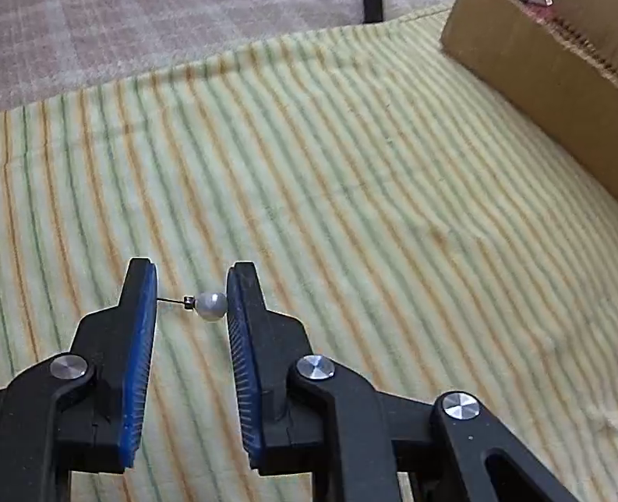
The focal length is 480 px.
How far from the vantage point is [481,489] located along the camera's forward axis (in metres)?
0.062

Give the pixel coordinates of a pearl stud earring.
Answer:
[212,305]

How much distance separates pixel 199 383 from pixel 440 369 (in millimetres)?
89

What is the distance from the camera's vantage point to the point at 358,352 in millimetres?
176

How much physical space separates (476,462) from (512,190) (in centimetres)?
19.7

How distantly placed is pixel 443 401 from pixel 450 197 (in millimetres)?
159

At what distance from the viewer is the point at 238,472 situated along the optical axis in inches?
5.70

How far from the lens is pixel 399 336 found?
182 millimetres

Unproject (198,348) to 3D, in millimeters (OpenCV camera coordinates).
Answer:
(-37, 35, 163)

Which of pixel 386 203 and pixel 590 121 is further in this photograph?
pixel 590 121

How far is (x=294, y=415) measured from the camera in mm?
80

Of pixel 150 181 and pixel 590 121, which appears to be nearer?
pixel 150 181

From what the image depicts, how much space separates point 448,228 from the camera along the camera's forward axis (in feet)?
0.697

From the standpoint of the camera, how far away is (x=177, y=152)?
0.202m

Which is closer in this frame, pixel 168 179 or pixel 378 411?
pixel 378 411

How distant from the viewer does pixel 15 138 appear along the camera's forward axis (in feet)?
0.597

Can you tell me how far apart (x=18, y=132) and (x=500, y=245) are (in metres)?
0.230

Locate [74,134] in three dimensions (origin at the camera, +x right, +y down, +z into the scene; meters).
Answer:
(-0.104, -0.051, 0.192)
